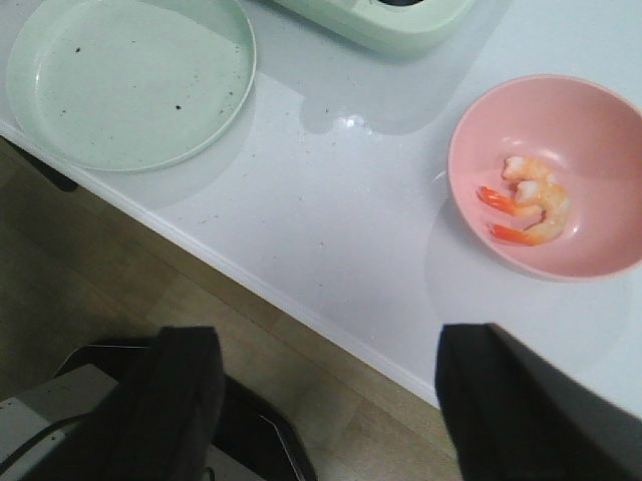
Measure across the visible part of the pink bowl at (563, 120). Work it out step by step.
Physical size ~ 12.7 cm
Opposite edges: (545, 75), (545, 276)
Size in the image = 276 - 75 = 201 px
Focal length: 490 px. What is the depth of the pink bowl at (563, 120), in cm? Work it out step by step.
Depth = focal length * physical size / size in the image = 490 * 12.7 / 201 = 31.0 cm
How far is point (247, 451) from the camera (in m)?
0.90
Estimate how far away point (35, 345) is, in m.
1.11
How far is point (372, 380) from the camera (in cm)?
106.7
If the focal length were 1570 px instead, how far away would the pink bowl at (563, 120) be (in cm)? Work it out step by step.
Depth = focal length * physical size / size in the image = 1570 * 12.7 / 201 = 99.2 cm
